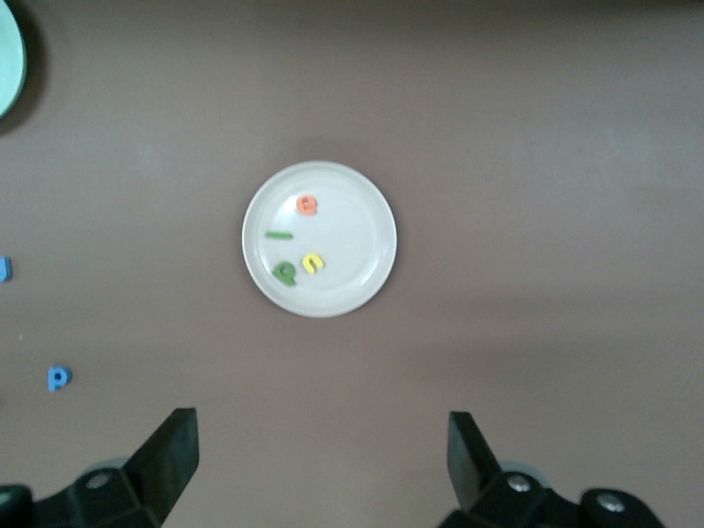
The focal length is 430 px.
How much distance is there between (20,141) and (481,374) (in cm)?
69.2

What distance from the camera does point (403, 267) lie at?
0.578 metres

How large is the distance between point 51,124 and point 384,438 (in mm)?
617

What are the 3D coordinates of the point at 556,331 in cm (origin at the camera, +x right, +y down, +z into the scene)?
(28.1, 9.2, 59.2)

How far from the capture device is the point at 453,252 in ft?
1.891

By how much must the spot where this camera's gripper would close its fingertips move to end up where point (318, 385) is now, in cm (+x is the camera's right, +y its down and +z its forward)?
(-4.0, 10.9, 43.4)

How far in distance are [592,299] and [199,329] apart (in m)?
0.545

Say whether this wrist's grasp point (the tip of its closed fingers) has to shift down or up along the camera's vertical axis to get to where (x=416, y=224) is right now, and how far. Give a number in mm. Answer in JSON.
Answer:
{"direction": "up", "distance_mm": 114}

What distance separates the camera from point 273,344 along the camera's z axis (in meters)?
0.590

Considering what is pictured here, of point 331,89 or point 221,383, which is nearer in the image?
point 331,89

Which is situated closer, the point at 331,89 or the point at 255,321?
the point at 331,89

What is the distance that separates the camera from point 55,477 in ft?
2.004

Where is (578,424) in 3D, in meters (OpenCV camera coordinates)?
(0.322, 0.228, 0.609)

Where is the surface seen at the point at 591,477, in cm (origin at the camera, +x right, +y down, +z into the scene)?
(34.6, 31.1, 61.7)

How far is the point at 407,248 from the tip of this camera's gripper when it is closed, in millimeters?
427

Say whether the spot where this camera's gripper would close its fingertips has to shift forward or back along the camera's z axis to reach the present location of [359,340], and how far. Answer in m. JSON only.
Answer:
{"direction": "forward", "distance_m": 0.426}

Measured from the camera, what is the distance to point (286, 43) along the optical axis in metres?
0.539

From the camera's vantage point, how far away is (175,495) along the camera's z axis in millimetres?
132

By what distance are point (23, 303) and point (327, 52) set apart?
530 millimetres

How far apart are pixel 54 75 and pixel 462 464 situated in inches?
26.05

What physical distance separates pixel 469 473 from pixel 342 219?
462mm

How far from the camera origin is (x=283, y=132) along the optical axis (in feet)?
1.813

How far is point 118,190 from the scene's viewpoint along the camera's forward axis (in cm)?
55.9

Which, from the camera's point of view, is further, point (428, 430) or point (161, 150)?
point (428, 430)

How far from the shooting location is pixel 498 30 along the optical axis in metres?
0.541
